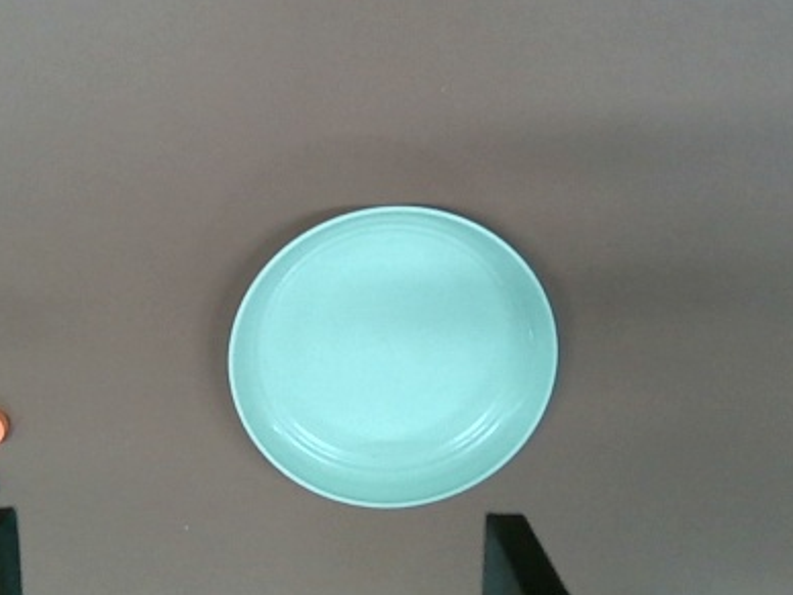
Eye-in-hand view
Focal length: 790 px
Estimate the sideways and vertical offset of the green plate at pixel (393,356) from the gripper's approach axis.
Right by 65 millimetres; down by 51 millimetres.
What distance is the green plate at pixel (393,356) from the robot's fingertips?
341 millimetres.
